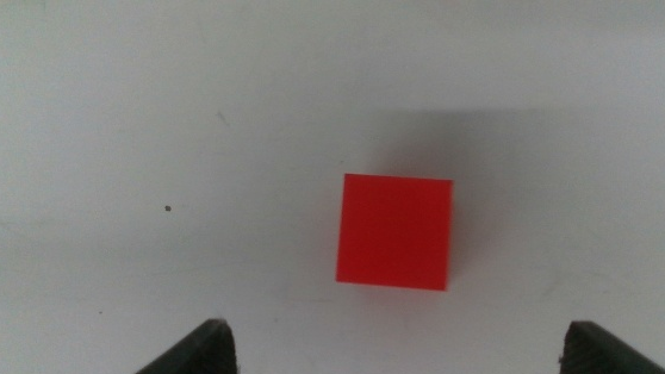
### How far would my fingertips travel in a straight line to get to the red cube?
12.6cm

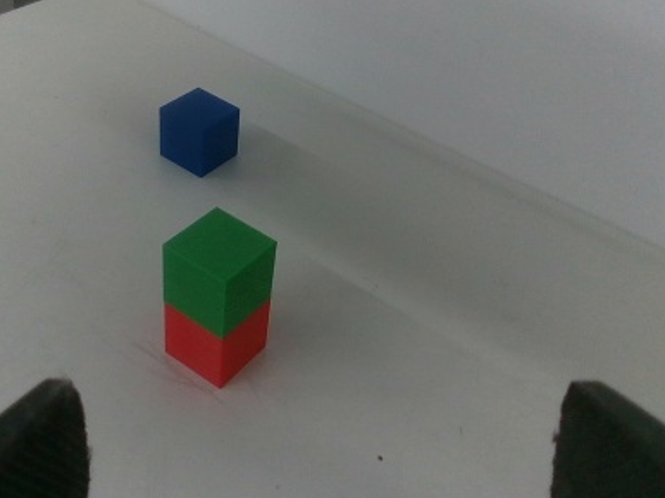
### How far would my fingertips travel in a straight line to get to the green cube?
35.4cm

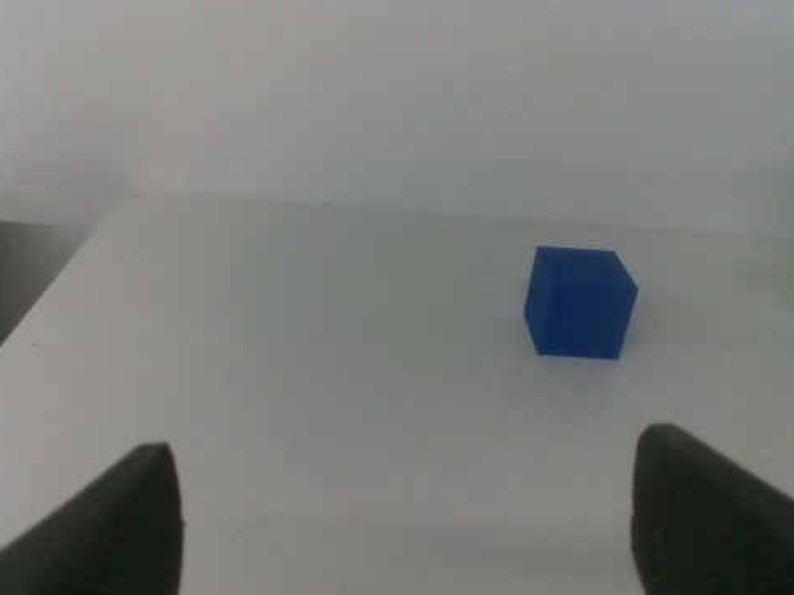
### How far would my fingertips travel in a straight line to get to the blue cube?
33.5cm

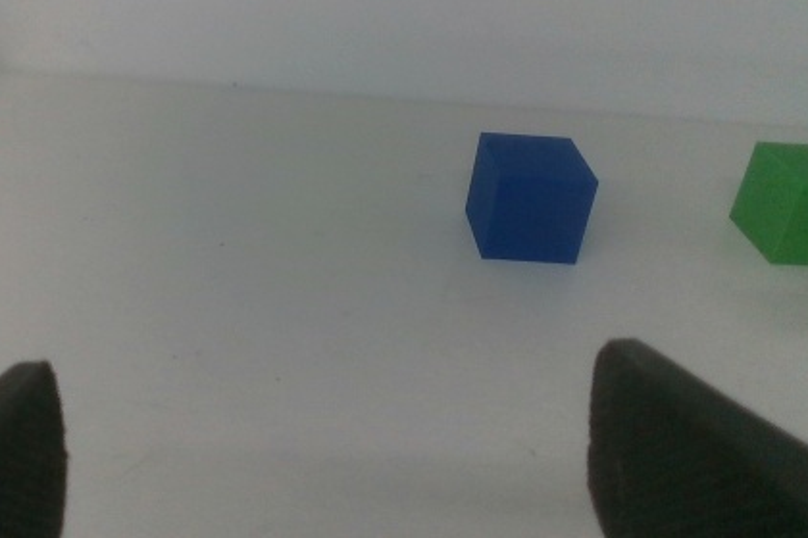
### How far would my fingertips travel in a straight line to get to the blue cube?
33.8cm

